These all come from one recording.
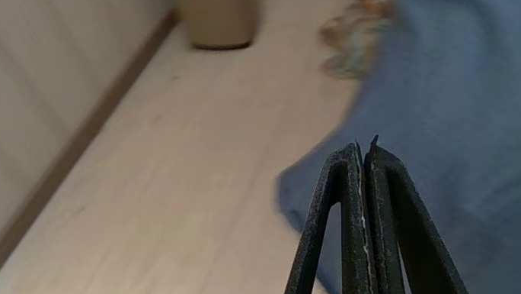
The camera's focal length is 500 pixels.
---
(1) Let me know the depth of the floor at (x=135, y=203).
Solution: Around 1.196m
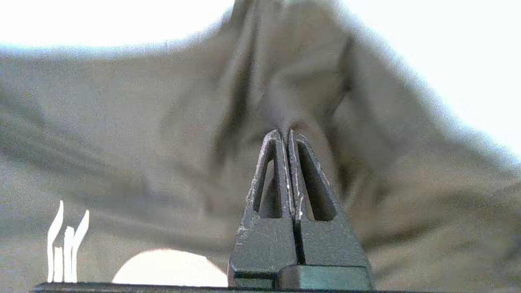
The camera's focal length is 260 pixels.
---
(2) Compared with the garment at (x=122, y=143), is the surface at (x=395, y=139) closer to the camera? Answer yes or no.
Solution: Yes
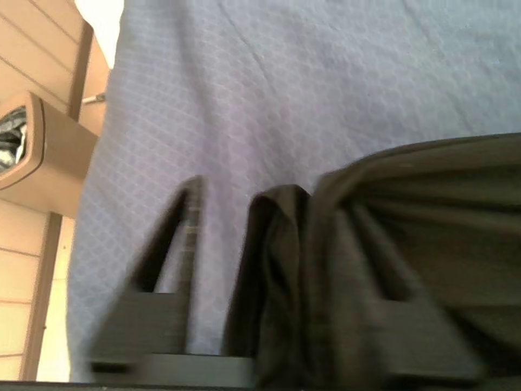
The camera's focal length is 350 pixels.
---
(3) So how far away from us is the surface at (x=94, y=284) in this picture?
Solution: Around 0.196m
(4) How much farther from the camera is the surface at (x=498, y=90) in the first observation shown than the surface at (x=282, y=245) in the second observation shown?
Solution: 0.209m
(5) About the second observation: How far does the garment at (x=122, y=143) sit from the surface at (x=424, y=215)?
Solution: Around 0.227m
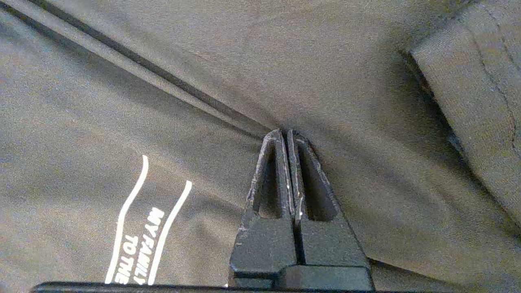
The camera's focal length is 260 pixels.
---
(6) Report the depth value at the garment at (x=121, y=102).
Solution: Around 0.129m
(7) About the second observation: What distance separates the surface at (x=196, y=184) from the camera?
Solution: Around 0.195m
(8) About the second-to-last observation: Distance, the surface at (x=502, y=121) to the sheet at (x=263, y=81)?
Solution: Around 0.109m
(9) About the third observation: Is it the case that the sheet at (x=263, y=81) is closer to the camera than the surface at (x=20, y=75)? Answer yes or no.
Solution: Yes
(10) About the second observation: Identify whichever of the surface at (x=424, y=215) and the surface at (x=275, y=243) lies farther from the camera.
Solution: The surface at (x=424, y=215)
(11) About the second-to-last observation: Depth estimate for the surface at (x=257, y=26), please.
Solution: Around 0.206m
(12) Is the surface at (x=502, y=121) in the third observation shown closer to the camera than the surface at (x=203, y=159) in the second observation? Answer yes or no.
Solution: Yes
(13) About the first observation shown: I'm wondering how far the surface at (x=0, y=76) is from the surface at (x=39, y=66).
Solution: Around 0.088m
